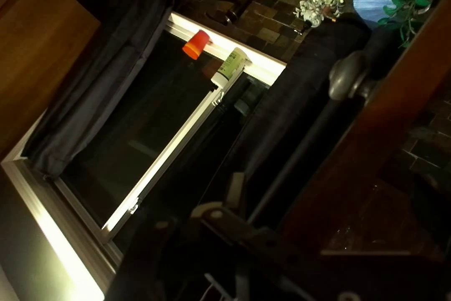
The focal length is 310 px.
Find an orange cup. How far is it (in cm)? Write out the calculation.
Location: (193, 47)
Opposite edges: (188, 55), (207, 34)
Span in the image = √((207 − 188)² + (55 − 34)²) = 28 px
Actual span ≈ 13.1 cm
Distance from the camera = focal length × actual span / span in the image = 310 × 13.1 / 28 = 145.0 cm
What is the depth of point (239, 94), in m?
1.448
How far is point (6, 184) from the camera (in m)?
1.461
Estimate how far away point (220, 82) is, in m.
1.275
